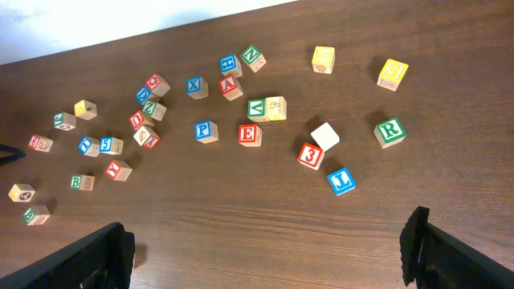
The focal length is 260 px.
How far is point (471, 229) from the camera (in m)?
0.337
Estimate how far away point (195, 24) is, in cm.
56.2
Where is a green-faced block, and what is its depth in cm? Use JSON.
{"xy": [29, 215], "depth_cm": 55.6}
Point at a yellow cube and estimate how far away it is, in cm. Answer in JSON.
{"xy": [275, 103], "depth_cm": 42.7}
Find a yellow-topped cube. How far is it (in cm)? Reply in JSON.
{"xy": [324, 59], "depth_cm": 41.9}
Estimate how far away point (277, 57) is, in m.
0.481
